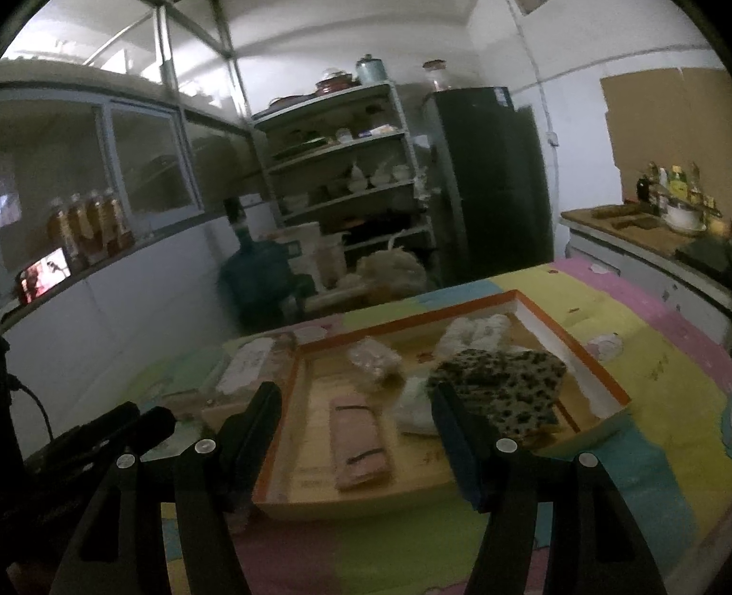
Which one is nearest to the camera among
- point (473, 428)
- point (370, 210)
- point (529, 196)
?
point (473, 428)

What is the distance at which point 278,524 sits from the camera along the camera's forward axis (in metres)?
0.175

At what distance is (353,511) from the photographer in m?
0.165

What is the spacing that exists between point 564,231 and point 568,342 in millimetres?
1965

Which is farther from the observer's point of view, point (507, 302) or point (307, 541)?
point (507, 302)

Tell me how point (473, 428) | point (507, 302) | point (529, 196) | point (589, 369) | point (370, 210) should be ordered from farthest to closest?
1. point (370, 210)
2. point (529, 196)
3. point (507, 302)
4. point (589, 369)
5. point (473, 428)

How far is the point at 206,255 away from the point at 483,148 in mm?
1678

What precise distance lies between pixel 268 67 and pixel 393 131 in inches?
49.54

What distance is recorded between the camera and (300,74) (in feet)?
5.978

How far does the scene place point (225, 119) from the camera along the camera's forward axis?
4.820 feet

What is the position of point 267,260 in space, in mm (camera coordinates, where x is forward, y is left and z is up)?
(1036, 363, 138)

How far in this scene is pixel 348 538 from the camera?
0.157 m

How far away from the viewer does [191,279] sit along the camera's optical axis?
853mm

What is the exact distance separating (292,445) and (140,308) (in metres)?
0.613

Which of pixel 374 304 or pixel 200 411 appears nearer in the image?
pixel 200 411

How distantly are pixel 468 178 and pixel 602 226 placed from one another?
1.085m

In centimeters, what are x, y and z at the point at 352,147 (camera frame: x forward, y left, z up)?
(186.7, 8.9, 105.4)

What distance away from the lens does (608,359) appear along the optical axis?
0.225 m

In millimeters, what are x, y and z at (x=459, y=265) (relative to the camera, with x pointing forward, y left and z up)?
(2102, -692, 238)

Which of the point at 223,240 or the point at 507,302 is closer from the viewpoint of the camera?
the point at 507,302

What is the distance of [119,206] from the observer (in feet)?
1.786

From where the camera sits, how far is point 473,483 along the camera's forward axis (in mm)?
65

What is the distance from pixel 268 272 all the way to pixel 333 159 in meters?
1.336
